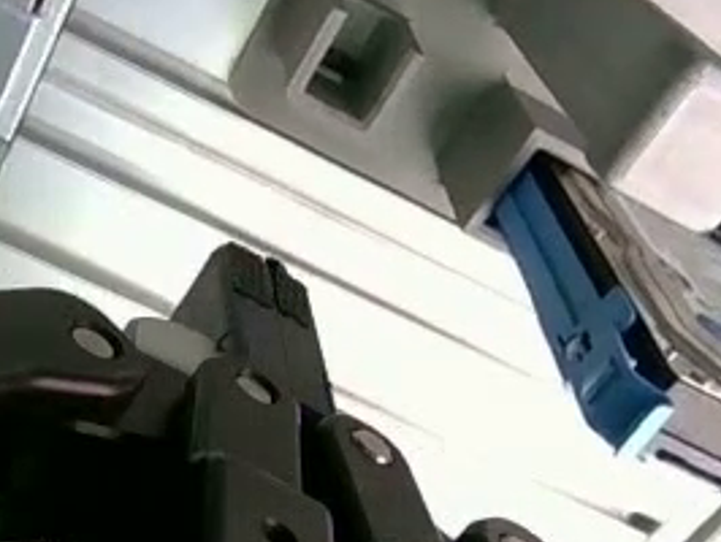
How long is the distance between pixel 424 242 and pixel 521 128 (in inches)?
2.80

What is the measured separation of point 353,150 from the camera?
36.9 cm

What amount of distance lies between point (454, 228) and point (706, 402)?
162 mm

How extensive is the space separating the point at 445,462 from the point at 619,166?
234 millimetres

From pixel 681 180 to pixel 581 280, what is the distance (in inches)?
2.20

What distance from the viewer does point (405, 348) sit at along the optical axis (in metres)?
0.412

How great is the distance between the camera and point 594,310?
0.873 feet

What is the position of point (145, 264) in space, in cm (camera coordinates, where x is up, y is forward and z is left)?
(0.2, 38.5, 7.8)

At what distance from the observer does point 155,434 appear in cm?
11.2

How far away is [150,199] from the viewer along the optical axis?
374 millimetres

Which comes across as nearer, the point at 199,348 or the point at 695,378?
the point at 199,348

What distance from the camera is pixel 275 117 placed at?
14.20 inches

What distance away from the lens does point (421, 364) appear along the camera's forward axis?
1.366 feet

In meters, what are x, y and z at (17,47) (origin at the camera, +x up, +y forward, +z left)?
(0.037, 0.173, 0.056)

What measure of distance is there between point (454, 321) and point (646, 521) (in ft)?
0.436

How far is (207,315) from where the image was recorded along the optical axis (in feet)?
0.501

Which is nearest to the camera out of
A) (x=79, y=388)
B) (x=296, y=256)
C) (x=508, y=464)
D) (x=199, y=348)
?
(x=79, y=388)

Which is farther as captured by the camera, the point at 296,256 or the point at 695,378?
the point at 296,256

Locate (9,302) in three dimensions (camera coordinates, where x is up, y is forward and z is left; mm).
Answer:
(-3, 110, 37)

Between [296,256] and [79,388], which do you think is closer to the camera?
[79,388]

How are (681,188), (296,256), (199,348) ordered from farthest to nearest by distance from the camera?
1. (296,256)
2. (681,188)
3. (199,348)

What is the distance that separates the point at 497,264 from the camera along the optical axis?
400mm

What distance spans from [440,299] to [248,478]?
308mm
